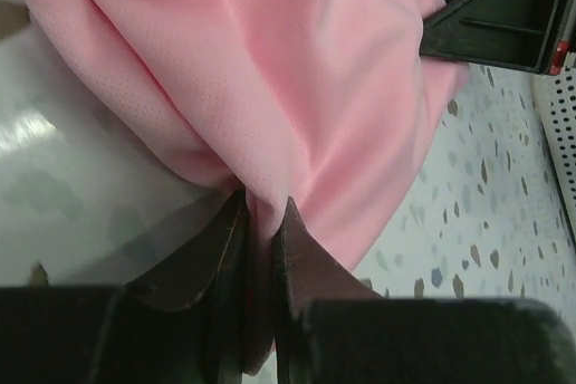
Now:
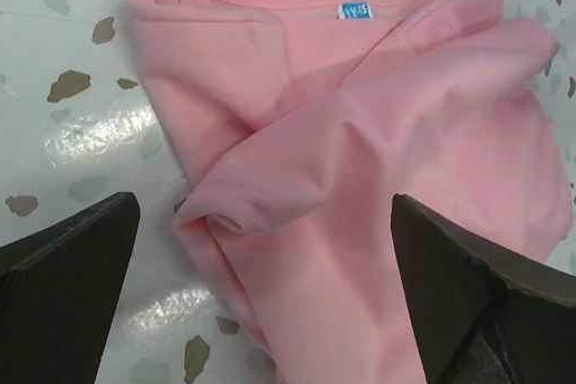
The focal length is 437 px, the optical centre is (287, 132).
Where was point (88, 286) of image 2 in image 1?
on the gripper
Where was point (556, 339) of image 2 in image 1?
on the gripper
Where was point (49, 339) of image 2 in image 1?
on the gripper
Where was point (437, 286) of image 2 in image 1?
on the gripper
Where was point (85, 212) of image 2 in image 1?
on the gripper
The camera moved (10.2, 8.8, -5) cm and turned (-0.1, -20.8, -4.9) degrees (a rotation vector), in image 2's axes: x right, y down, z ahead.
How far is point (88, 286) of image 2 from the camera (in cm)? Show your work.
Same point in image 1: it moves with the camera, so can't triangulate
Depth ≈ 11.0 cm
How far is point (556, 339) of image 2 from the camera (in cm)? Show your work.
Same point in image 1: it moves with the camera, so can't triangulate
Depth ≈ 6.0 cm
